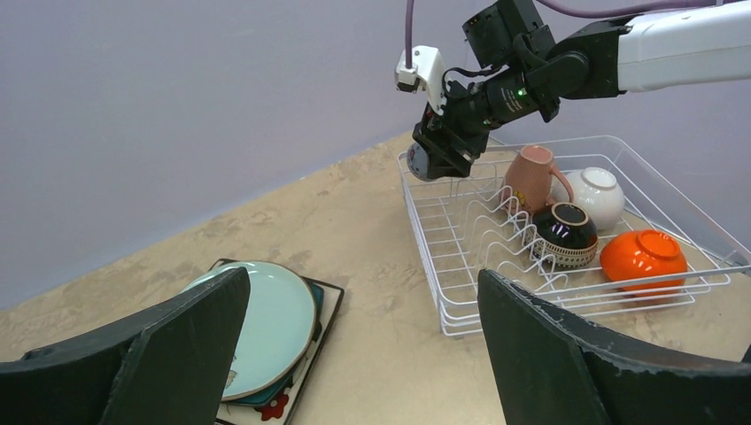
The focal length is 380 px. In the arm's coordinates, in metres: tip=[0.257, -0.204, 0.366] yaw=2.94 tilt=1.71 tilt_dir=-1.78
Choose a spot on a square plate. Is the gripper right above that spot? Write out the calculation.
Square plate: at (326, 305)
Going straight down, the gripper lands: below the picture
Error right in the picture: about -0.071 m
Error up in the picture: about 0.225 m
Picture right, in the arm's axes = (cos(yaw), sin(yaw)) = (cos(2.94), sin(2.94)) = (-0.980, 0.200)
Picture up, in the arm's axes = (-sin(yaw), cos(yaw)) = (-0.200, -0.980)
Move = error right * picture right + error up * picture up = -0.071 * (-0.980, 0.200) + 0.225 * (-0.200, -0.980) = (0.025, -0.235) m
Target = tip + move = (0.257, -0.204) + (0.025, -0.235) = (0.282, -0.439) m
Distance to move = sqrt(0.025^2 + (-0.235)^2) = 0.236 m
Lined up (within 0.02 m)? 0.236 >= 0.02, so no
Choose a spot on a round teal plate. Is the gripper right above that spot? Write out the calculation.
Round teal plate: at (274, 319)
Going straight down, the gripper lands: below the picture
Error right in the picture: about -0.133 m
Error up in the picture: about 0.195 m
Picture right, in the arm's axes = (cos(yaw), sin(yaw)) = (cos(2.94), sin(2.94)) = (-0.980, 0.200)
Picture up, in the arm's axes = (-sin(yaw), cos(yaw)) = (-0.200, -0.980)
Move = error right * picture right + error up * picture up = -0.133 * (-0.980, 0.200) + 0.195 * (-0.200, -0.980) = (0.091, -0.218) m
Target = tip + move = (0.257, -0.204) + (0.091, -0.218) = (0.348, -0.422) m
Distance to move = sqrt(0.091^2 + (-0.218)^2) = 0.236 m
Lined up (within 0.02 m)? 0.236 >= 0.02, so no
